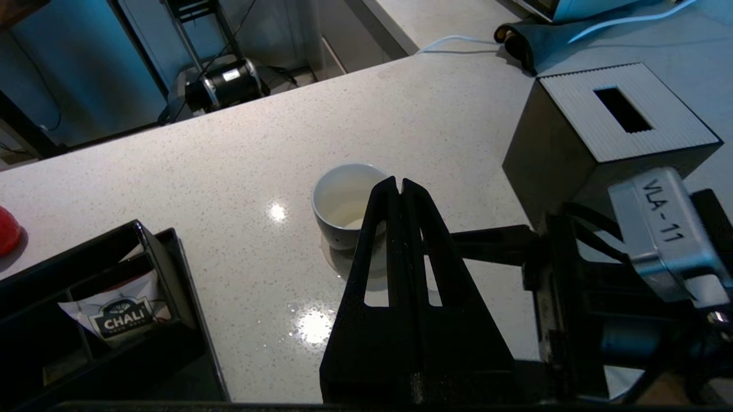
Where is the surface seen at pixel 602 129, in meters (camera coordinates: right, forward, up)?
(0.236, 0.370, 0.080)

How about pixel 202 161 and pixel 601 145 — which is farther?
pixel 202 161

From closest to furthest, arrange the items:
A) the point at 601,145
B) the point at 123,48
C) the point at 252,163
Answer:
the point at 601,145, the point at 252,163, the point at 123,48

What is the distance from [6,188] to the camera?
54.0cm

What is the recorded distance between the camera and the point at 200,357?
39.6 cm

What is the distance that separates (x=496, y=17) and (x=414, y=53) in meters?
0.202

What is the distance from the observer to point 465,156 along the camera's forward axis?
552 mm

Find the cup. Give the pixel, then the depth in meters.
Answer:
(343, 200), 0.455 meters

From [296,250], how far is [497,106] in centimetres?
40.0

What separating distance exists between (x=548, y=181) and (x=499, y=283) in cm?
13.3

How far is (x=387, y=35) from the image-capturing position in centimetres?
86.1

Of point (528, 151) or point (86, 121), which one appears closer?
point (528, 151)

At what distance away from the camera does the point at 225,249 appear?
476 millimetres

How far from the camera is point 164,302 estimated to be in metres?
0.376

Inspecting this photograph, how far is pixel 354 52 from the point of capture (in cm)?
115.9

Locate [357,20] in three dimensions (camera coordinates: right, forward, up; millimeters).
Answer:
(-29, 1053, 538)

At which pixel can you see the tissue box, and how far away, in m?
(601,132), 0.368 m

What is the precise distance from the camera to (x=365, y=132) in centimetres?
58.6

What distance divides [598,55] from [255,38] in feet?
4.829
